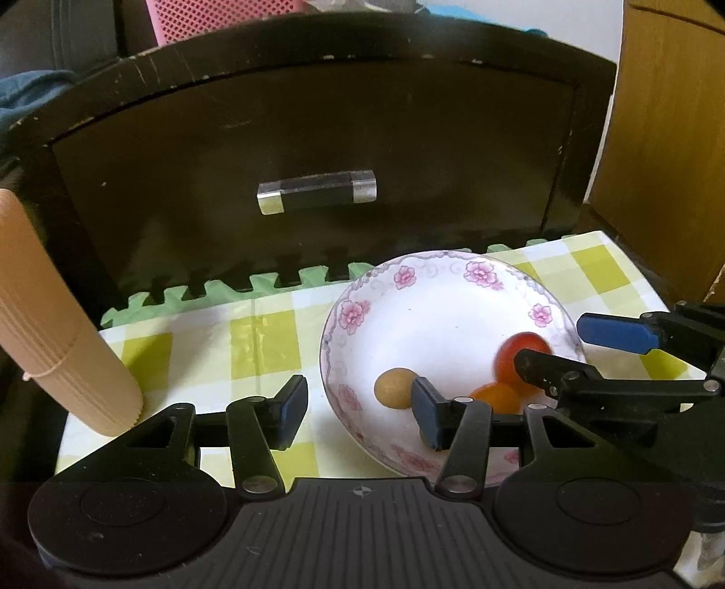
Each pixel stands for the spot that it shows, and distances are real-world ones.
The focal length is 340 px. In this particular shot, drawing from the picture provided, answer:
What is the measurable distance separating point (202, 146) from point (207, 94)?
4.2 cm

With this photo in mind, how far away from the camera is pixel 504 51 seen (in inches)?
7.18

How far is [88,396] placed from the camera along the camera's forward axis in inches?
6.17

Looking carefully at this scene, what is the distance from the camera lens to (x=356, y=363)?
228 millimetres

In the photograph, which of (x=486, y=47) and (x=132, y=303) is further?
(x=132, y=303)

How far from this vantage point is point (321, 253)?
0.990 feet

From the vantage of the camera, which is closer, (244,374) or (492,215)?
(244,374)

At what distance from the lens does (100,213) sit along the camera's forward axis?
225 millimetres

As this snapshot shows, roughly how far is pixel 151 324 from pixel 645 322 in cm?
36.8

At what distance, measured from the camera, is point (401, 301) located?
10.38 inches

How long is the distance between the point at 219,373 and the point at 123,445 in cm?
18.3

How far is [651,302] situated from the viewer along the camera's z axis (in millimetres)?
257

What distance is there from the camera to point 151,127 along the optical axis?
189 mm

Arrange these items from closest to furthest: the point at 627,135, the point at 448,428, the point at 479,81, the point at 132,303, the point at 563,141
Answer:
the point at 448,428, the point at 479,81, the point at 563,141, the point at 132,303, the point at 627,135

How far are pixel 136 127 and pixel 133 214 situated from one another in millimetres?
80

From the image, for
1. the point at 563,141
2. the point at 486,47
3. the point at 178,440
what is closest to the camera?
the point at 178,440

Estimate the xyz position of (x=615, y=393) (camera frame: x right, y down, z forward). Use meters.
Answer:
(0.091, 0.031, 0.094)

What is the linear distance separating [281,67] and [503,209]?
0.23 m

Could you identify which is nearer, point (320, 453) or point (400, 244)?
point (320, 453)

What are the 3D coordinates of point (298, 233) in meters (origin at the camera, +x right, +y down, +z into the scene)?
(-0.054, -0.063, 0.283)

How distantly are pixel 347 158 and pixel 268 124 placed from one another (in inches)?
2.61

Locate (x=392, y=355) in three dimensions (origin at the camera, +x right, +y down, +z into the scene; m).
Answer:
(0.021, 0.035, 0.240)

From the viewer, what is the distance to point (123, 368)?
7.79 inches
